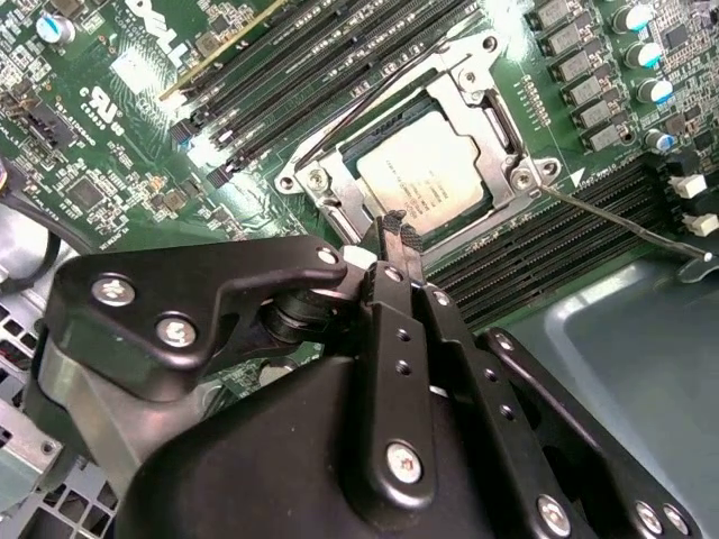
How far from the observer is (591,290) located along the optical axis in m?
0.209

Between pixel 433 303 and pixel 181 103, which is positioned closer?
pixel 433 303

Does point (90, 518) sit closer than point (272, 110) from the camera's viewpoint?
No

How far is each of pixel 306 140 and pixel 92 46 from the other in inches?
3.32

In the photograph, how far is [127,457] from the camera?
6.3 centimetres

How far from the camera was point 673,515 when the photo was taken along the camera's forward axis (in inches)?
3.28

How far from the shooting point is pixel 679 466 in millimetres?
136

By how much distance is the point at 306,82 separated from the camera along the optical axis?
0.543ft

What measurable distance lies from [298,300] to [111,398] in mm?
52

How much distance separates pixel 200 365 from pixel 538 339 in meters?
0.173

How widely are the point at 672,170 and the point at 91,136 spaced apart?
0.230m

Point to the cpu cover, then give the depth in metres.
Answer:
(483, 112), 0.167 metres

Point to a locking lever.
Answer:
[629, 228]

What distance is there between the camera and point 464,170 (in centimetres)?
17.7

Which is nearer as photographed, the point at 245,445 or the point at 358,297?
the point at 245,445

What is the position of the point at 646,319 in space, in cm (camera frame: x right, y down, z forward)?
(12.0, 2.2, 18.4)

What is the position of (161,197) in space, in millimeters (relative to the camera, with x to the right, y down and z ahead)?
(-83, -29, 188)

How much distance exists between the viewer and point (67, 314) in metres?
0.066

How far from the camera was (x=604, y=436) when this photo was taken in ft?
0.323
